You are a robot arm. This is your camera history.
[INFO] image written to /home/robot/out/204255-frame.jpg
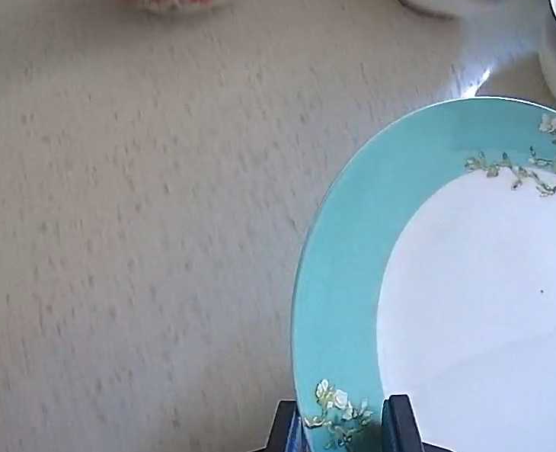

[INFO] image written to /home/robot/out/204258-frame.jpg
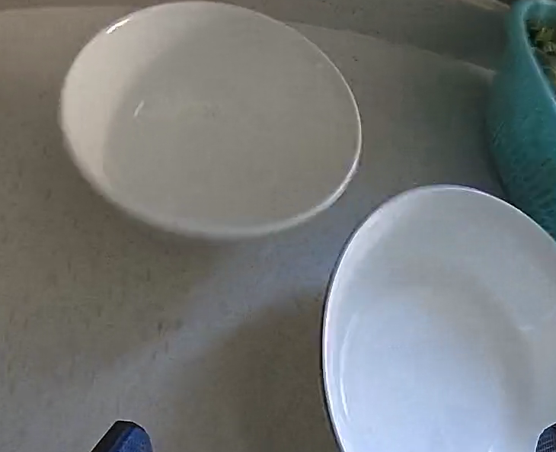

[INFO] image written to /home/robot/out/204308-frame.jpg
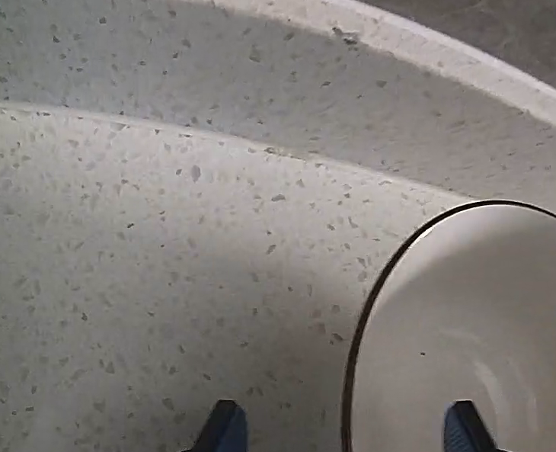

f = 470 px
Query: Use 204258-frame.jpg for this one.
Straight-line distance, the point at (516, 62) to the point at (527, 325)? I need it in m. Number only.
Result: 0.192
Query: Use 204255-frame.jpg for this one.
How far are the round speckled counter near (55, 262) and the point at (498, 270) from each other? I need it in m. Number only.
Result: 0.199
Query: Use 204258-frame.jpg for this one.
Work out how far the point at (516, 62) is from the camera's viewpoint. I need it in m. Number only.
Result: 0.301
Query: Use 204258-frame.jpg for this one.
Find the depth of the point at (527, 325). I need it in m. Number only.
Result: 0.244
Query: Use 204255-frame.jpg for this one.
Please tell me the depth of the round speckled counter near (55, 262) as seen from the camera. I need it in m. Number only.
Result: 0.215
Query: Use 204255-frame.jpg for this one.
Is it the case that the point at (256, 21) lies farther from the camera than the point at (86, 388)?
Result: Yes
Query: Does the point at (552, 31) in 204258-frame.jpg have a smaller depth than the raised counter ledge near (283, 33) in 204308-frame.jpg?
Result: No
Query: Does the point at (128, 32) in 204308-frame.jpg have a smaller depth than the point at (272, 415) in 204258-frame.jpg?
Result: Yes
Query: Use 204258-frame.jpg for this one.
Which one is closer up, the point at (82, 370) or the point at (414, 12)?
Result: point at (82, 370)
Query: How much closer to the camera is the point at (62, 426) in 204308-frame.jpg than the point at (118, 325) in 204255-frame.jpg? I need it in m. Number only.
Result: 0.094
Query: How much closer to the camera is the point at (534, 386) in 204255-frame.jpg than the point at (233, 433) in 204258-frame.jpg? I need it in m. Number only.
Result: 0.064
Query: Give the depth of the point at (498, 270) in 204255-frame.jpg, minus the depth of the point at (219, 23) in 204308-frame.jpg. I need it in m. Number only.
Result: 0.042
